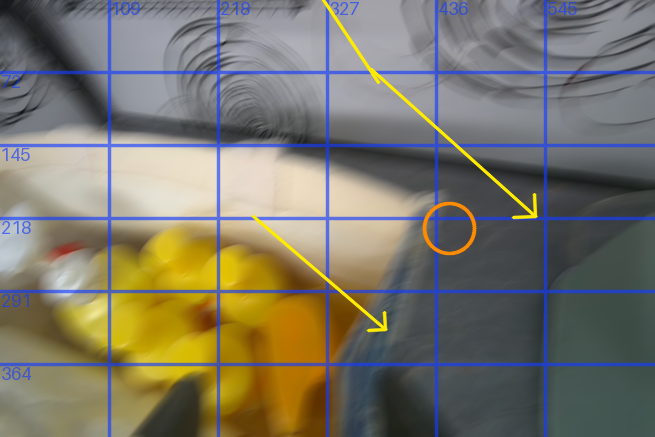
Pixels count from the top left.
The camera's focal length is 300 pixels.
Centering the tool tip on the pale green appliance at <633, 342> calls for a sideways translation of 0.25 m right.
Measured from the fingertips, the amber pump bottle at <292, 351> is 0.05 m away.
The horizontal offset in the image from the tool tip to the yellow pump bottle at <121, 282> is 0.13 m left.
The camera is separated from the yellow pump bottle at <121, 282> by 0.24 m.
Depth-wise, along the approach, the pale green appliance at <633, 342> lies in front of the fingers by 0.10 m.
